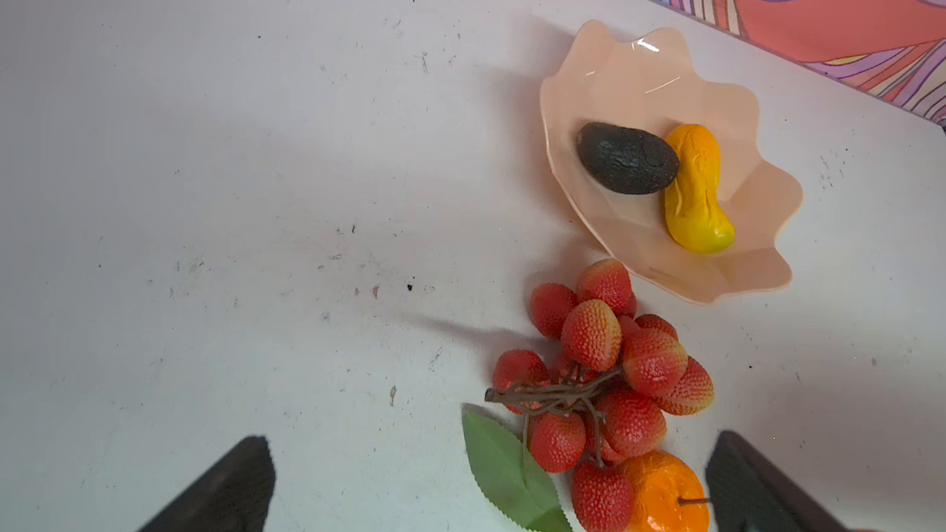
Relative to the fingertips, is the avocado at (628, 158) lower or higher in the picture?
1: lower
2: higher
2
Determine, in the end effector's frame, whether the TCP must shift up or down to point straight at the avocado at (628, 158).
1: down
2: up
1
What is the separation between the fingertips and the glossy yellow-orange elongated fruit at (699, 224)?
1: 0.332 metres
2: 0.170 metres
1
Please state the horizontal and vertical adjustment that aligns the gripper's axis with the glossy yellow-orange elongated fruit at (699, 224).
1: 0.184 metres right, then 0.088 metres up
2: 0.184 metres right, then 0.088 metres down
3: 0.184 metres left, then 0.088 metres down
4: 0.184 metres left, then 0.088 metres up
2
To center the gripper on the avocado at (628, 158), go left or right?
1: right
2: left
1
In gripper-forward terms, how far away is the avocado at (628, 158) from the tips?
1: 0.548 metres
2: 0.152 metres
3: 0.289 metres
3
